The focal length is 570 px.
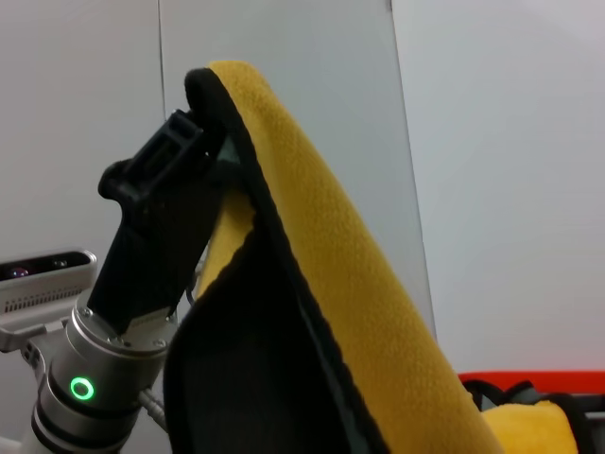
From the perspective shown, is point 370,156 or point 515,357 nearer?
point 515,357

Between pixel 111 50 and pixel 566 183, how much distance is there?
22.28 inches

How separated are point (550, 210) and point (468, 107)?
8.20 inches

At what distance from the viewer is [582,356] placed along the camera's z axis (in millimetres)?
612

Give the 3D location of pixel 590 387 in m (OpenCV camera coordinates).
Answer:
(0.275, 0.155, 0.566)

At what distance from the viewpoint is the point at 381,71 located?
0.905m

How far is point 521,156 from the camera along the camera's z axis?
2.295 feet

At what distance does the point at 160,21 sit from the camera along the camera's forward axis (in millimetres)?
759

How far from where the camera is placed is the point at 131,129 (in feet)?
2.363

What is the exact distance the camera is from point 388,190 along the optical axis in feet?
2.855

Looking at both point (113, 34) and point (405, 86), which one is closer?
point (113, 34)

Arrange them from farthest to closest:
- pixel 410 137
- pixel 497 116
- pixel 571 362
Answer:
pixel 410 137 → pixel 497 116 → pixel 571 362

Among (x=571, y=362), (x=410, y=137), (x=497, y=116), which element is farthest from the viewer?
(x=410, y=137)

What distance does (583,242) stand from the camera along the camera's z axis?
0.612 meters

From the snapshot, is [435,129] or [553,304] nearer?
[553,304]

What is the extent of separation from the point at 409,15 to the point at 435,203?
30.7 centimetres

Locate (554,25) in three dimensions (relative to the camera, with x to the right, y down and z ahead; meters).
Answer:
(0.278, -0.231, 0.656)

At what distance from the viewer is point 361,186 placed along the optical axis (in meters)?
0.850

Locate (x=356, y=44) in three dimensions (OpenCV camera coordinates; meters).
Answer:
(0.074, -0.285, 0.891)

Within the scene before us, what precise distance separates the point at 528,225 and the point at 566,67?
18.2 centimetres

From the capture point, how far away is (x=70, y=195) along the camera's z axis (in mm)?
682

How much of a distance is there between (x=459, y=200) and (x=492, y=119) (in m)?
0.121

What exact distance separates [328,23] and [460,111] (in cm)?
24.4
